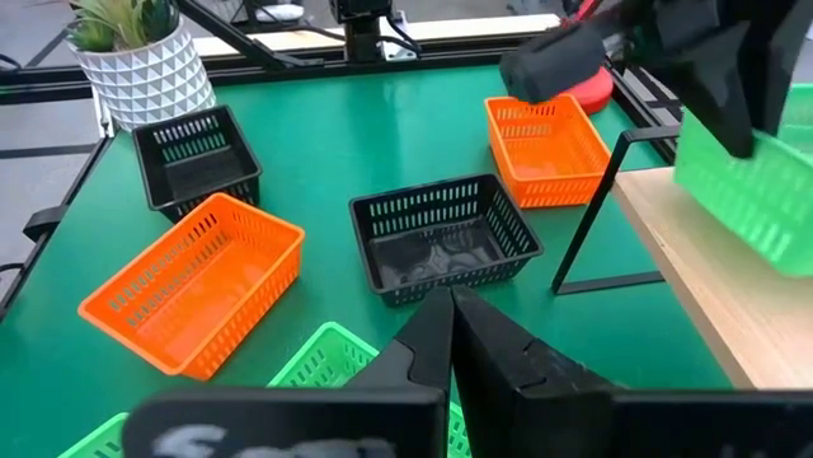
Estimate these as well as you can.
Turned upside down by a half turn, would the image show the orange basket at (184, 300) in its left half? No.
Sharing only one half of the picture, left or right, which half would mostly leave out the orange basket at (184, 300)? Right.
